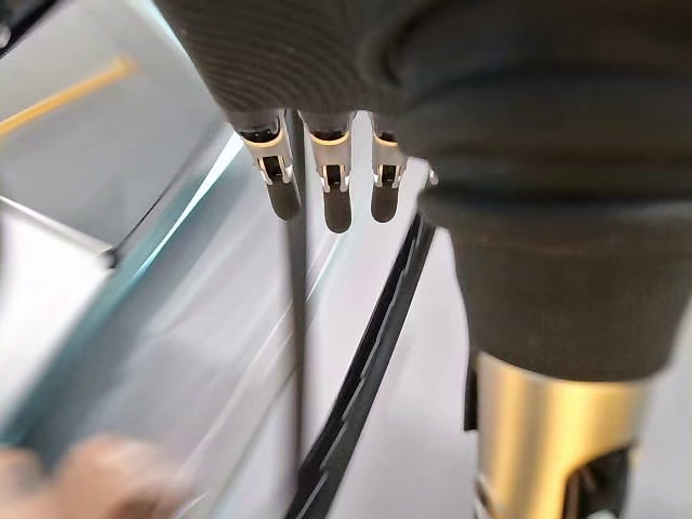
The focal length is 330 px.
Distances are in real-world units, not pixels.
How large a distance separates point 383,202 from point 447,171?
0.130 meters

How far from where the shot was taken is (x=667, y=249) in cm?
5.0

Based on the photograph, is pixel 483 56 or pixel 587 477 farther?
pixel 587 477

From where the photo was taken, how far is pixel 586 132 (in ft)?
0.141

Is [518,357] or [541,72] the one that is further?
[518,357]

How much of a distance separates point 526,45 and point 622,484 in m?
0.093

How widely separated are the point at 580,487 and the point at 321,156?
5.55 inches

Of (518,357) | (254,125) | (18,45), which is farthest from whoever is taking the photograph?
(18,45)

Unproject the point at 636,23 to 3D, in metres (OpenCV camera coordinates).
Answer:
(0.034, -0.030, 0.039)

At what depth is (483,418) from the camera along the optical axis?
2.90 inches

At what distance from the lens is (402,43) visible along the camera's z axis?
0.049m

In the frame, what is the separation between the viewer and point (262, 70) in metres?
0.062

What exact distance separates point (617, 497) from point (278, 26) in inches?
4.53

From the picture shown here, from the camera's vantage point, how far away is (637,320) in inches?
2.13

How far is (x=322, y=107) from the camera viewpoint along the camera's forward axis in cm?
7.0

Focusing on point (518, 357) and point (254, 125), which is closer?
point (518, 357)

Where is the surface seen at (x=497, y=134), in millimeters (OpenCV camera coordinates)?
(20, -19, 47)

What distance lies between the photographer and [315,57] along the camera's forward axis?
5.7 cm

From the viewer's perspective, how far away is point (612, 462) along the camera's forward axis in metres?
0.069

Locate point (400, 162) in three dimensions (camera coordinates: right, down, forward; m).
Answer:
(0.022, -0.051, 0.160)

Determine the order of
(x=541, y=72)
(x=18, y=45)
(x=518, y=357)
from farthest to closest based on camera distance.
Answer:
(x=18, y=45) > (x=518, y=357) > (x=541, y=72)

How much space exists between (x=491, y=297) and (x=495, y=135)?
0.094ft

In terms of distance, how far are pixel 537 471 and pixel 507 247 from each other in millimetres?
49
